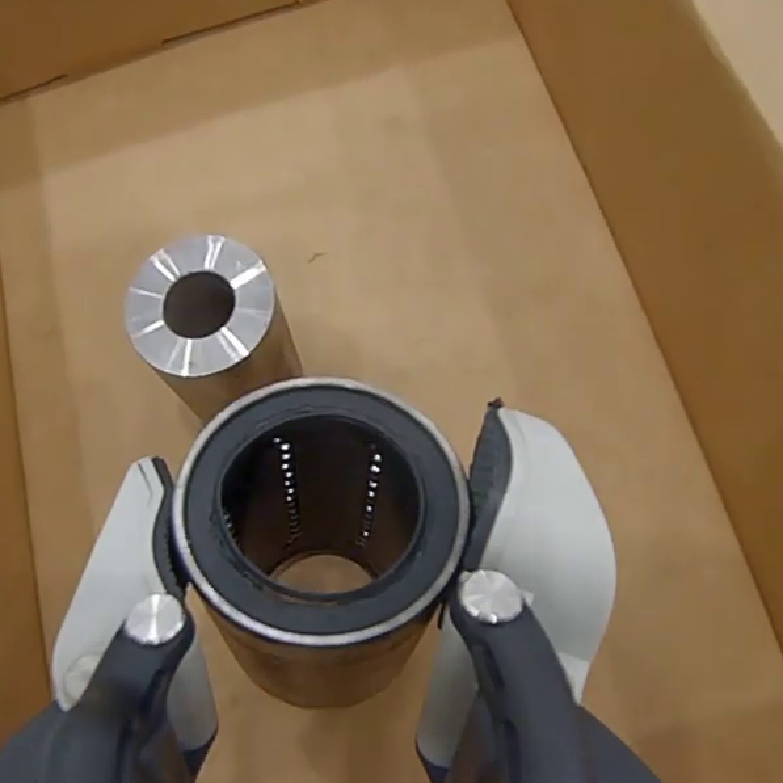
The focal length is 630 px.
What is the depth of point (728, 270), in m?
0.150
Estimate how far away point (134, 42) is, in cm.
22.6
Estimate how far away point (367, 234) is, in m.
0.205
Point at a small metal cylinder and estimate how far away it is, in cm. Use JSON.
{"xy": [205, 319], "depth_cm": 15.8}
